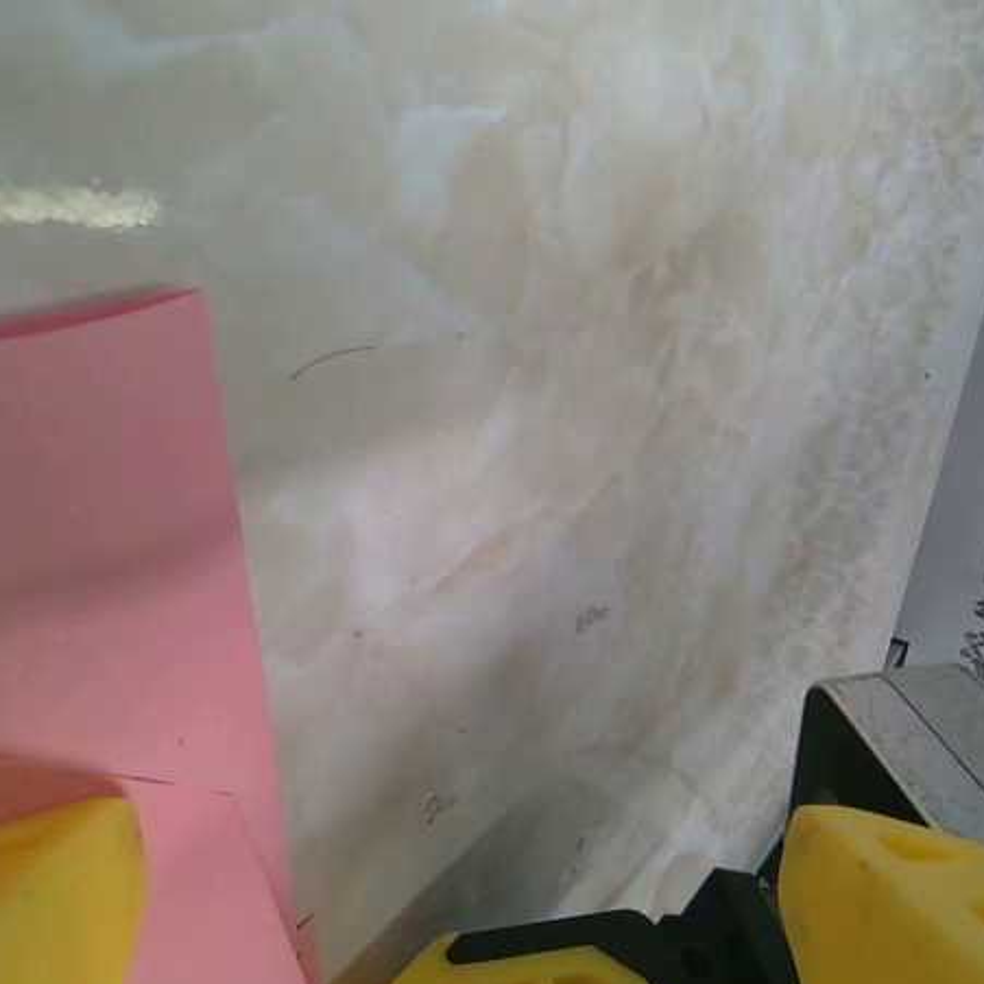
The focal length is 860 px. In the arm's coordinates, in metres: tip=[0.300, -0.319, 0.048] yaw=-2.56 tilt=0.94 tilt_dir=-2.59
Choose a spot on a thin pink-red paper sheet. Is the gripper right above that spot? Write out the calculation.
Thin pink-red paper sheet: at (14, 577)
Spot straight below the gripper: (262, 726)
Offset right in the image ≈ -0.024 m
Offset up in the image ≈ 0.034 m
Image right, in the arm's axes = (cos(yaw), sin(yaw)) = (cos(-2.56), sin(-2.56)) = (-0.836, -0.549)
Image up, in the arm's axes = (-sin(yaw), cos(yaw)) = (0.549, -0.836)
Move = offset right * image right + offset up * image up = -0.024 * (-0.836, -0.549) + 0.034 * (0.549, -0.836) = (0.039, -0.015) m
Goal = tip + move = (0.300, -0.319) + (0.039, -0.015) = (0.339, -0.334) m
Length of the move = sqrt(0.039^2 + (-0.015)^2) = 0.042 m
Lined up (within 0.02 m)? 0.042 >= 0.02, so no
